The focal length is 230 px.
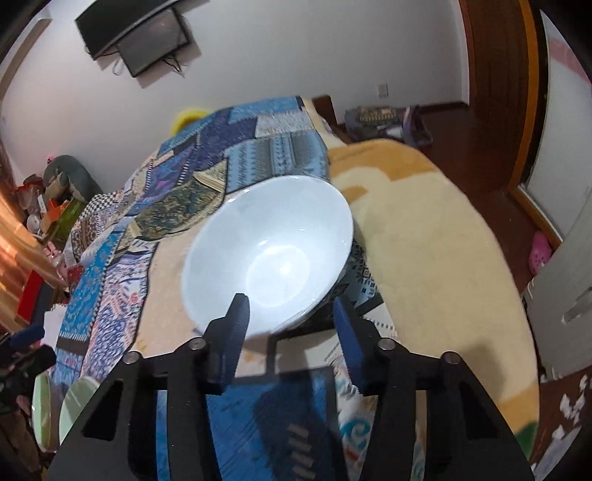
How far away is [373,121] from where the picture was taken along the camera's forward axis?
3.578 feet

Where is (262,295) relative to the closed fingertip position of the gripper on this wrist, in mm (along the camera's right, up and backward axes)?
(-24, -7, -66)

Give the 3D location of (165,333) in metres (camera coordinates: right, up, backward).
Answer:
(-0.125, -0.088, -0.195)

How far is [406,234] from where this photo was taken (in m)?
0.15

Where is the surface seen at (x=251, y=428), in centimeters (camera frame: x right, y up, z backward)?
(-2.5, -12.1, -11.5)

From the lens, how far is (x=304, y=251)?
0.20 m

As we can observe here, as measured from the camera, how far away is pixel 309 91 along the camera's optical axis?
1205mm

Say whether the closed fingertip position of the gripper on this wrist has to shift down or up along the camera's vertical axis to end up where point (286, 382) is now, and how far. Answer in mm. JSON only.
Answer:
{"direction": "down", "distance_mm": 54}

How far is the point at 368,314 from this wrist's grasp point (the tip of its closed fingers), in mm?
51

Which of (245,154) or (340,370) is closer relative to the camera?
(340,370)

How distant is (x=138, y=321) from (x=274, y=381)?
191 millimetres

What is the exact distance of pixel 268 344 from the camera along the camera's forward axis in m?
0.16

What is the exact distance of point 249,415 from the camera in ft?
0.40

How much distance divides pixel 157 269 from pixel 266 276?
15.7 centimetres

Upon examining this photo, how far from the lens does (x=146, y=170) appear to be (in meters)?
0.63

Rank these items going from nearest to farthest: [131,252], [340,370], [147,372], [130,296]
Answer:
[147,372]
[340,370]
[130,296]
[131,252]

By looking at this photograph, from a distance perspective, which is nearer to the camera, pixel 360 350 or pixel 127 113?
pixel 360 350

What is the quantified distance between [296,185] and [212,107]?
4.393ft

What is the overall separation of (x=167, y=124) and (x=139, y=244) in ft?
4.11

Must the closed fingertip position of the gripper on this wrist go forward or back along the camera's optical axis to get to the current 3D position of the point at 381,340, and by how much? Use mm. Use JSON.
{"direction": "back", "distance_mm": 53}

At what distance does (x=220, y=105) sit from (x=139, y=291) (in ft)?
4.33

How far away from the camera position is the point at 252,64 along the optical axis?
1006 mm

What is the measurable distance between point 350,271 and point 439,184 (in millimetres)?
105

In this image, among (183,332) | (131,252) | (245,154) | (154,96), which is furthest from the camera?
(154,96)

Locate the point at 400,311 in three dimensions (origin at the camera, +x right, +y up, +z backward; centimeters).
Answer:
(6.9, -4.1, -12.7)

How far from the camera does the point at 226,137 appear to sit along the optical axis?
1.569 feet

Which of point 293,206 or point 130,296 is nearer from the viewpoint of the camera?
point 293,206
